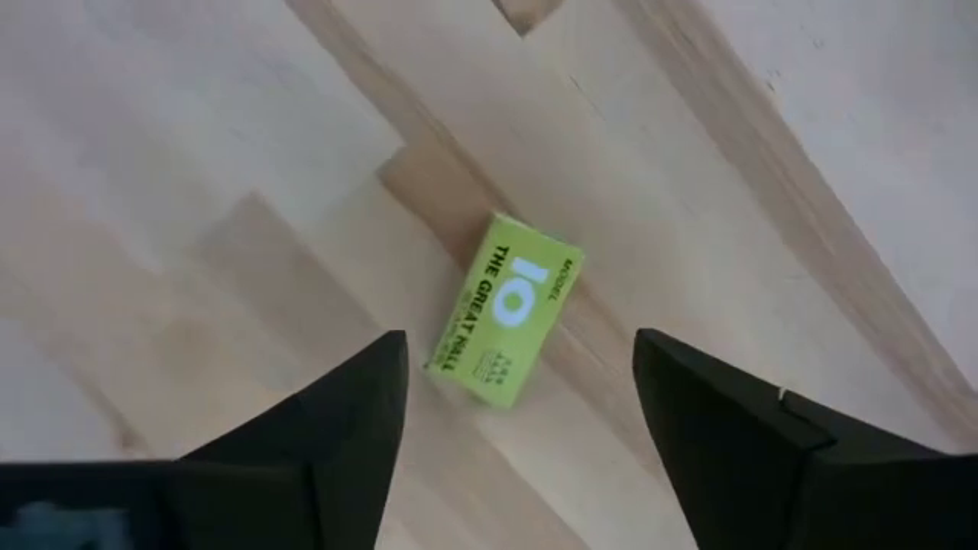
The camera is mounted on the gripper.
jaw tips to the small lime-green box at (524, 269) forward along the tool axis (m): 0.038
